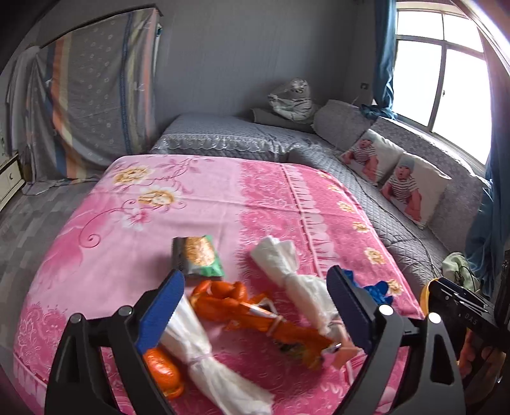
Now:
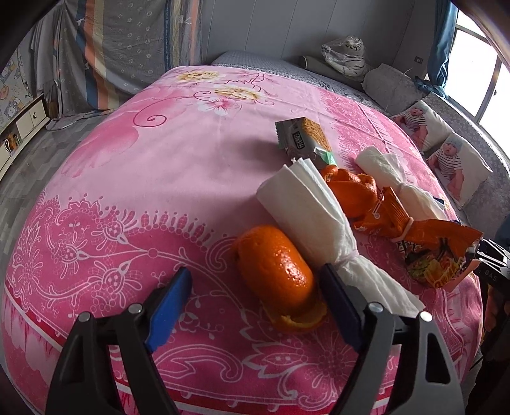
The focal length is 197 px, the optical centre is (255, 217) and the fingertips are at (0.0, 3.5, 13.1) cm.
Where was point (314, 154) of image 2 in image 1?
[190, 274]
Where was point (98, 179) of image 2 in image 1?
[62, 293]
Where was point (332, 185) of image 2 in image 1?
[199, 302]
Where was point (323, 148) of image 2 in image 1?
[200, 265]
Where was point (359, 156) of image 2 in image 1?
[255, 249]
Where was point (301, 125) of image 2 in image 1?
[183, 247]
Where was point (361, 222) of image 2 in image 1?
[229, 326]
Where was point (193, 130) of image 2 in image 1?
[117, 251]
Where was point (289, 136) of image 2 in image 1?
[177, 256]
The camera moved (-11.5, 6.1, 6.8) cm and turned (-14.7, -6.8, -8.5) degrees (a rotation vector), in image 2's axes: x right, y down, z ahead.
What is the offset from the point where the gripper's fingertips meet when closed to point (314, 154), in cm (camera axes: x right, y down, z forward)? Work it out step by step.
Match in image 1: (190, 274)
Lens distortion: too large to triangulate
Depth ≈ 17.9 cm
Right of the camera ≈ 5.8 cm
Down from the camera ≈ -6.1 cm
From the fingertips = (right, down, depth) - fingertips = (5.8, -6.1, 17.9) - (0.0, 3.5, 13.1) = (5.8, -9.6, 4.8) cm
Between the fingers? no
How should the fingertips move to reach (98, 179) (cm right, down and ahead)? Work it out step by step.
Match in image 1: (62, 293)
Lens distortion: too large to triangulate
Depth ≈ 14.6 cm
Right of the camera ≈ -15.6 cm
Down from the camera ≈ -3.8 cm
From the fingertips = (right, down, depth) - fingertips = (-15.6, -3.8, 14.6) - (0.0, 3.5, 13.1) = (-15.6, -7.3, 1.5) cm
Between the fingers? no
